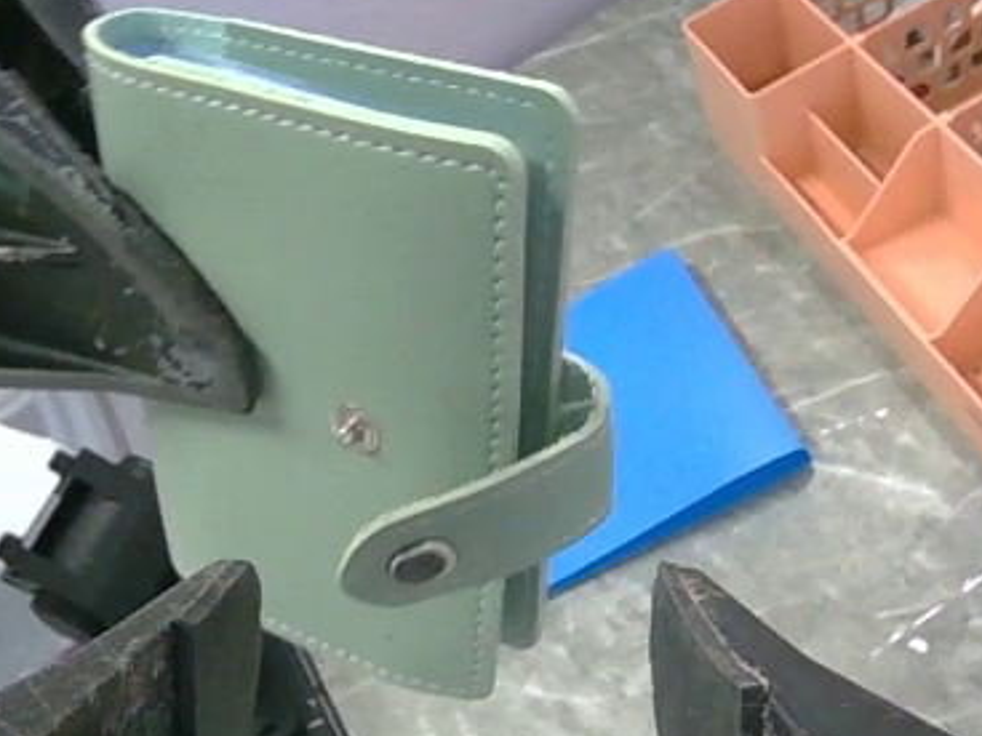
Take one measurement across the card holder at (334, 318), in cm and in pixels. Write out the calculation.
Real span ~ 10.5 cm
Edges: (325, 38), (407, 684)
Span in the image = sqrt((407 - 325)**2 + (684 - 38)**2) = 651 px
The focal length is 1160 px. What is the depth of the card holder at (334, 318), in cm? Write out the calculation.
Distance = focal length * real span / span in the image = 1160 * 10.5 / 651 = 18.7 cm
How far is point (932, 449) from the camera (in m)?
0.580
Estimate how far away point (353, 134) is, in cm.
15.3
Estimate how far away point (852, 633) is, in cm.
54.5
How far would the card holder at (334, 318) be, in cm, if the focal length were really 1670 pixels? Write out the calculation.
Distance = focal length * real span / span in the image = 1670 * 10.5 / 651 = 26.9 cm
